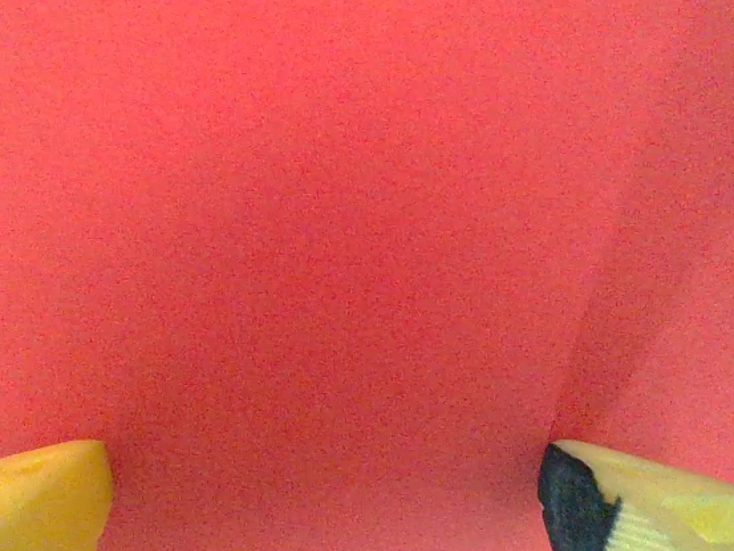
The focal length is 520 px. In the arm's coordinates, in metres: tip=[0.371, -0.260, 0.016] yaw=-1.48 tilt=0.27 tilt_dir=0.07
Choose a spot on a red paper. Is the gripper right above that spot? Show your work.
Red paper: pixel (272, 226)
Where the gripper would land: (316, 463)
Error right in the image ≈ -0.006 m
Error up in the image ≈ 0.044 m
Image right, in the arm's axes = (cos(yaw), sin(yaw)) = (cos(-1.48), sin(-1.48)) = (0.091, -0.996)
Image up, in the arm's axes = (-sin(yaw), cos(yaw)) = (0.996, 0.091)
Move = error right × image right + error up × image up = -0.006 × (0.091, -0.996) + 0.044 × (0.996, 0.091) = (0.043, 0.010) m
Goal = tip + move = (0.371, -0.260) + (0.043, 0.010) = (0.414, -0.250) m
Distance to move = √(0.043² + 0.010²) = 0.044 m
Lined up (within 0.02 m)? 0.044 ≥ 0.02, so no
